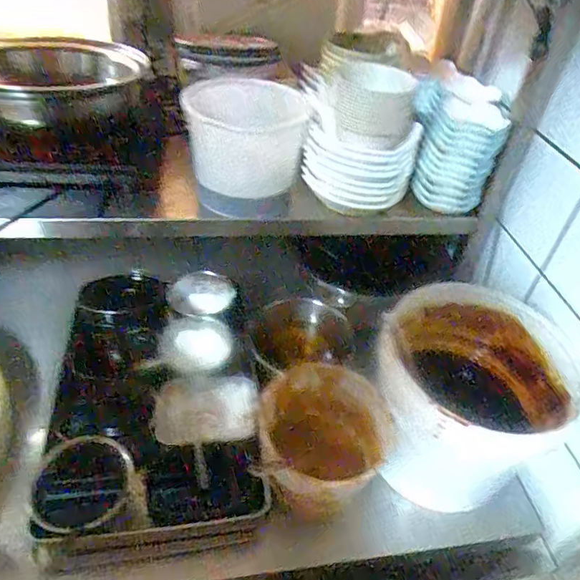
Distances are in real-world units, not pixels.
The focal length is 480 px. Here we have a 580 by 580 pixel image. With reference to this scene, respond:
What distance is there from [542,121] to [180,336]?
0.626 metres

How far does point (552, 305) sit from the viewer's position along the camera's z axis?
0.707 meters

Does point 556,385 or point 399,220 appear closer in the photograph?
point 556,385

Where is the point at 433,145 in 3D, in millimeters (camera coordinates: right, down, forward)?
(202, -204, 670)

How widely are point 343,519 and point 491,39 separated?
0.787 m

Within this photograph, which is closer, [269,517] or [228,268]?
[269,517]

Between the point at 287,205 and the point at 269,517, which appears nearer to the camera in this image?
the point at 269,517

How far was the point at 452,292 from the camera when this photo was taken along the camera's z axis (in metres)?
0.701

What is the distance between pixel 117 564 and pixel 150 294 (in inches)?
17.48

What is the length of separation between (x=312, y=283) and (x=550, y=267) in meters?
0.366

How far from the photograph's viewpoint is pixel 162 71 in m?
0.918

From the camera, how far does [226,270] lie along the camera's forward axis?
0.840 meters

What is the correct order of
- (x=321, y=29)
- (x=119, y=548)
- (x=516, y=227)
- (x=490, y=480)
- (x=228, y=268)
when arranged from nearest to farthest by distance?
(x=119, y=548) → (x=490, y=480) → (x=516, y=227) → (x=228, y=268) → (x=321, y=29)

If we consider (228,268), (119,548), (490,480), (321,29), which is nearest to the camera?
(119,548)

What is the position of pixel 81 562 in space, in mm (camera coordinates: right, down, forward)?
(-253, 331, 581)

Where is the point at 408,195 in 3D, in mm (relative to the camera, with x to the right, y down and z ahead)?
(178, -142, 717)

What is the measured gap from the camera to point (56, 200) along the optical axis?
695 mm

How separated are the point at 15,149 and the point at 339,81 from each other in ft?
1.506

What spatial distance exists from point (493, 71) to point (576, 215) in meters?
0.326

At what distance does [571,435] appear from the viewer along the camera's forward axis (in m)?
0.615

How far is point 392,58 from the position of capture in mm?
691

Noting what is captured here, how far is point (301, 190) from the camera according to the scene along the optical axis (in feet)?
2.390

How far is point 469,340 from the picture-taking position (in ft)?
2.361
